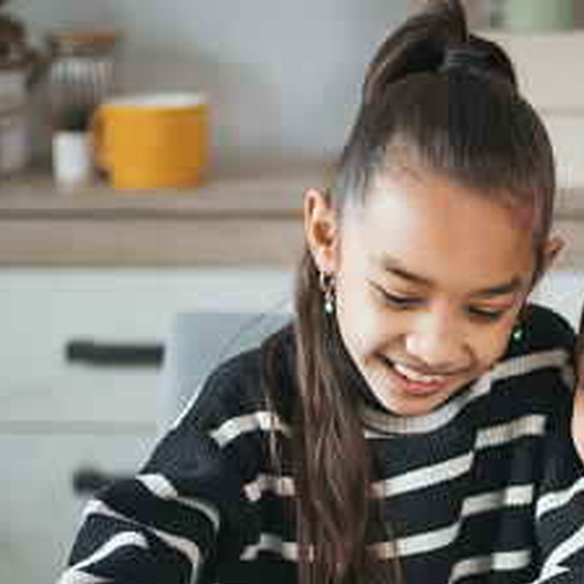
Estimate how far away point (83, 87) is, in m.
2.576
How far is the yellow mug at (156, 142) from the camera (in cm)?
239.3
